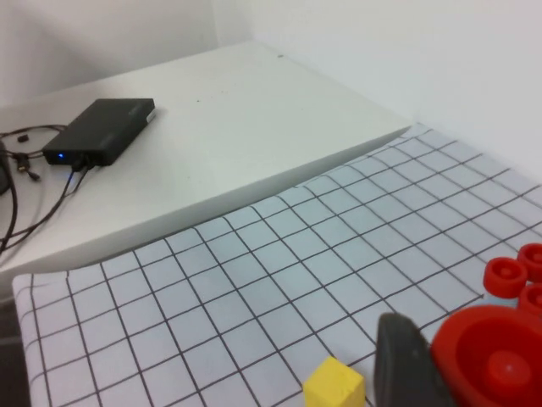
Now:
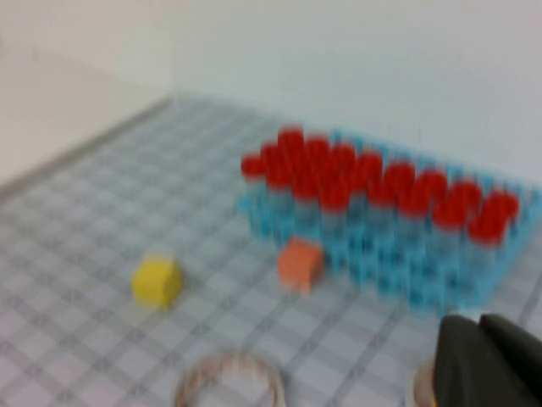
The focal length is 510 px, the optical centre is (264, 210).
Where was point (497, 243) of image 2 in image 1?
out of view
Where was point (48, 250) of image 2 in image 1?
[234, 290]
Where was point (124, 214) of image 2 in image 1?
[320, 270]
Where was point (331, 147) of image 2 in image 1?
out of view
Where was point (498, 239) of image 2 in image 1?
out of view
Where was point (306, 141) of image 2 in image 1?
out of view
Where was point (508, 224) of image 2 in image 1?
out of view
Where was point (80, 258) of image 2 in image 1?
[262, 311]
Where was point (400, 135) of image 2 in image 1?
out of view
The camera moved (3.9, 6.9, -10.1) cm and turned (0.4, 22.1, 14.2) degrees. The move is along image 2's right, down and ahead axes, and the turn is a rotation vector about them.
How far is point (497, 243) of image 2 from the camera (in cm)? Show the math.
Same point in image 1: out of view, so can't triangulate
Depth: about 40.6 cm
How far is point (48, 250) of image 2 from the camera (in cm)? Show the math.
Same point in image 1: (234, 290)
Lens distortion: small
Corrected for the turn = (234, 290) rotated by (-0.4, -22.1, -14.2) degrees = (48, 333)
Shift in y = 333 - 250 = 83 px
Pixels from centre = 333 - 210 = 123 px
Depth = (focal length * move down - pixels from centre * move ahead) / shift = (510 * 6.9 - 123 * (-10.1)) / 83 = (3519 - (-1242.3)) / 83 = 4761.3 / 83 = 57.4 cm
